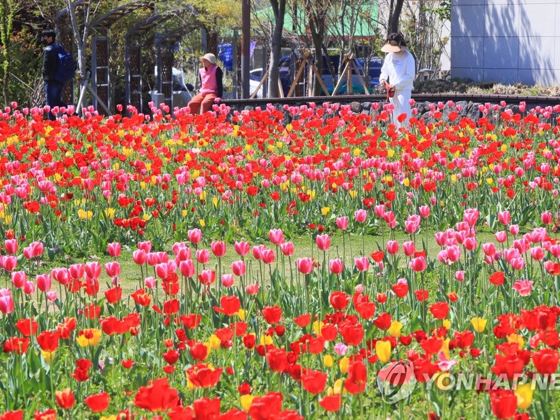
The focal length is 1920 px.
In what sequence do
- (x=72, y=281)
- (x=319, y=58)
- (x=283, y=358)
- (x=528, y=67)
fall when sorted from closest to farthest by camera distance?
(x=283, y=358)
(x=72, y=281)
(x=528, y=67)
(x=319, y=58)

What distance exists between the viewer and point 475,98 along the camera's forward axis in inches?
1225

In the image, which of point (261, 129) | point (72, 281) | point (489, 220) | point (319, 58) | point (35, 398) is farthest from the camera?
point (319, 58)

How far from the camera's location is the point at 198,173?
16503mm

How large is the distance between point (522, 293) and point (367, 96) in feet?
85.2

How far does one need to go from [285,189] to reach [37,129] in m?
3.95

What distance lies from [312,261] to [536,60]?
32469 millimetres

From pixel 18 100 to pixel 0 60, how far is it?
1068 mm

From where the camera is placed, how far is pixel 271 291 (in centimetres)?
973

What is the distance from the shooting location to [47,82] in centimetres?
3042

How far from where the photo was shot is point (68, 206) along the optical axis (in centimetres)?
1555

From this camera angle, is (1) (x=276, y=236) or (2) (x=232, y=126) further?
(2) (x=232, y=126)

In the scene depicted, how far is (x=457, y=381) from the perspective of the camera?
298 inches

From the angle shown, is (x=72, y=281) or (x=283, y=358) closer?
(x=283, y=358)

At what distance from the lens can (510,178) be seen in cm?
1371

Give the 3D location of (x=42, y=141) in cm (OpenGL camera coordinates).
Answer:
(-252, 73, -2039)

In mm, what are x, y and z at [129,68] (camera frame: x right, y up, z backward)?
(-3745, 3524, -47798)

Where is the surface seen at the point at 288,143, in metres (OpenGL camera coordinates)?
(0.09, 0.71, -20.77)

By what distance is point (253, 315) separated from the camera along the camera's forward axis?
935 cm

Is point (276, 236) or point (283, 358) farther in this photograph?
point (276, 236)

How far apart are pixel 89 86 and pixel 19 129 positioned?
67.3ft

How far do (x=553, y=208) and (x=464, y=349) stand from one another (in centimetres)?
860

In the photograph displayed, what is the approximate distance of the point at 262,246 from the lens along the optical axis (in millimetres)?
8563
